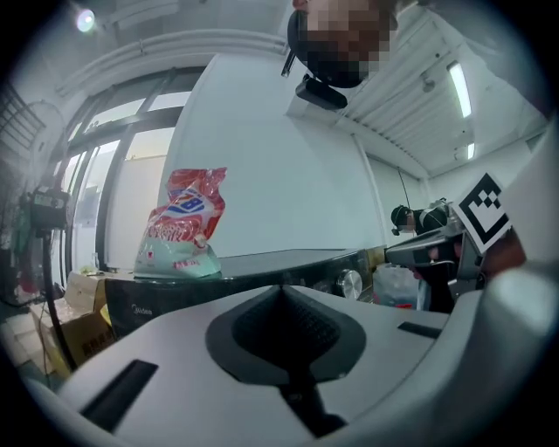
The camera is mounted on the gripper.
Operator: Verify: the point at <197, 194> has smaller depth from the camera than the point at <260, 244>. Yes or no?
Robot: Yes
Operator: Is the point at <266, 182> or is the red-and-mint plastic bag at <179, 230> the farther one from the camera?
Robot: point at <266, 182>
Operator: What's the z-distance of the point at <303, 148> from the camera (centimetres)?
Robot: 138.3
Operator: Need depth of the point at <240, 167> from the camera. (in centimetres)
Robot: 110.3
Operator: Do you think the point at <333, 163> or the point at <222, 289> is closer to the camera?
Robot: point at <222, 289>
Operator: What is the Euclidean distance between the red-and-mint plastic bag at <179, 230> and the point at <333, 163> (centimetres)?
Robot: 171.4
Operator: What is the direct line distance between the point at <266, 182> and the point at <240, 167> (centimetres)?
Robot: 27.7
